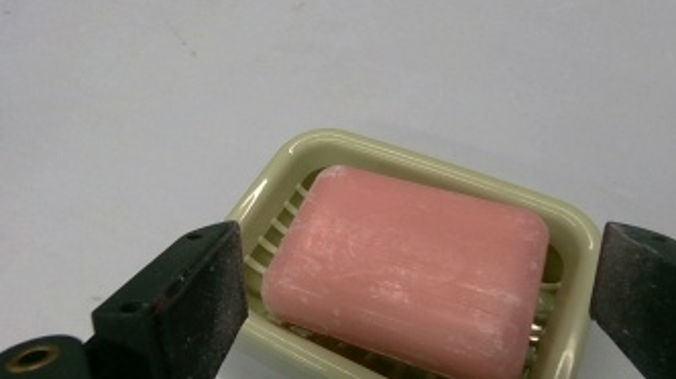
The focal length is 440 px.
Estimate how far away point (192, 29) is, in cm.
27.5
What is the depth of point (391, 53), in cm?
24.5
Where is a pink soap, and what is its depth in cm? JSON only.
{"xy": [406, 272], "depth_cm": 12.5}
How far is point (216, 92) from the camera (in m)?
0.241
